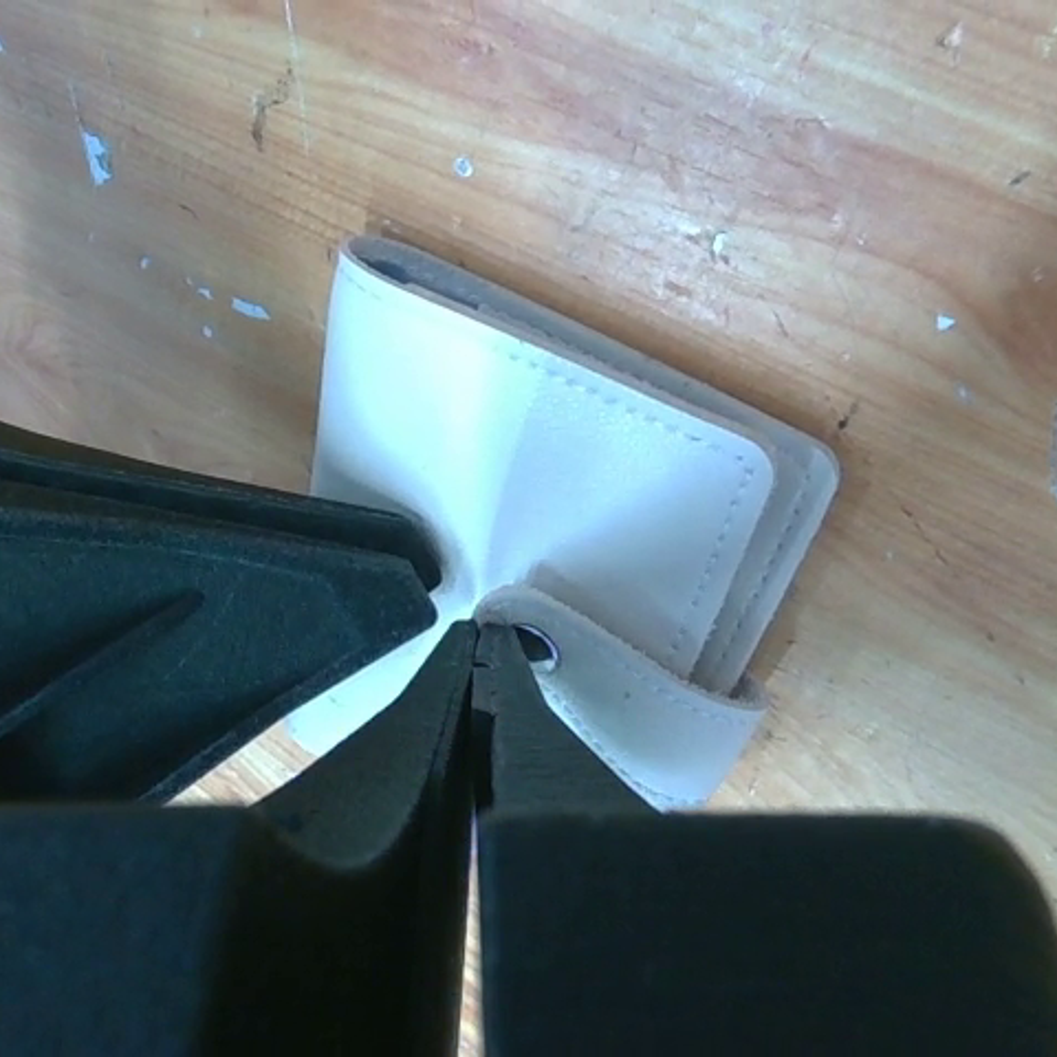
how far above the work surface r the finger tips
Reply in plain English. The tool tip's height over the work surface is 0.7 in.
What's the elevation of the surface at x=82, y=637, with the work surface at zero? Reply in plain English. Measured up from the work surface, the surface at x=82, y=637 is at 2.2 in.
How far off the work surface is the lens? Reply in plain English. The camera is 4.8 in above the work surface.
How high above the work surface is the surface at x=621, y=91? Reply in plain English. Relative to the work surface, the height of the surface at x=621, y=91 is 0.0 in.
